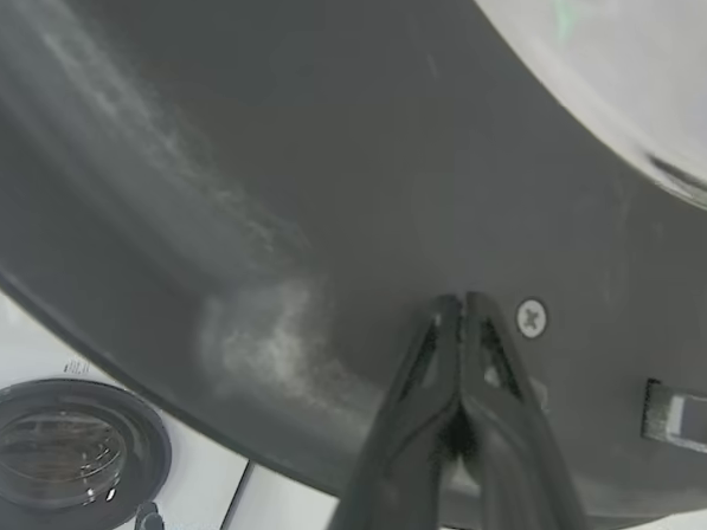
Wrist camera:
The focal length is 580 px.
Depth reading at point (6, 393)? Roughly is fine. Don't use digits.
Forty-five inches.
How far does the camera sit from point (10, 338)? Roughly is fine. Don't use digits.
Forty-four inches.
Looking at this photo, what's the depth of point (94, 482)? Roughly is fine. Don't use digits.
Forty-eight inches.
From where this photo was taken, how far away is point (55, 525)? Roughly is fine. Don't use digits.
Forty-eight inches.
